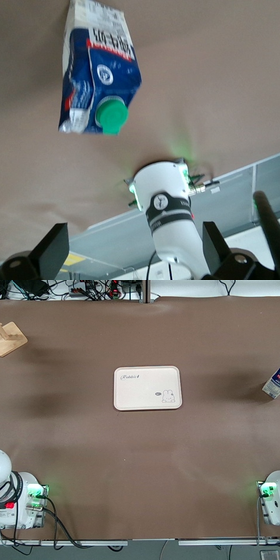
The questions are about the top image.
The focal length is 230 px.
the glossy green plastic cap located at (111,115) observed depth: 22cm.
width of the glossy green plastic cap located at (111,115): 3cm.
